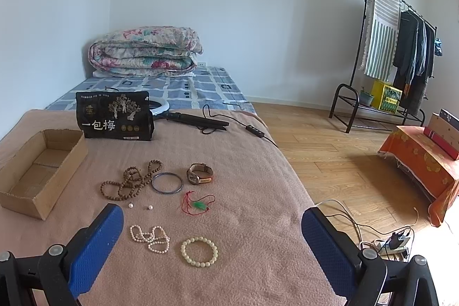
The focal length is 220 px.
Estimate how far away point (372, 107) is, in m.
1.65
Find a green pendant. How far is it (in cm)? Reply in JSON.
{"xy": [198, 204], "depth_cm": 42.1}
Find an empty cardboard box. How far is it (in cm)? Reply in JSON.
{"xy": [37, 169], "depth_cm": 42.4}
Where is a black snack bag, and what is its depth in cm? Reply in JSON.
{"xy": [114, 115], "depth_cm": 57.6}
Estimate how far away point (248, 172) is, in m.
0.53
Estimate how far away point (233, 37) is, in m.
1.70
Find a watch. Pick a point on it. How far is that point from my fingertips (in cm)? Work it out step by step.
Where the fingertips would meet: at (211, 202), depth ≈ 12.9 cm
Watch: at (199, 173), depth ≈ 50.2 cm
Ahead = object depth − fingertip depth = 50.2 − 12.9 = 37.3 cm
Right of the fingertips ≈ -2.6 cm
Down from the fingertips ≈ 3.5 cm
Distance = √(ahead² + right² + down²) = √(37.3² + (-2.6)² + 3.5²) = 37.6 cm
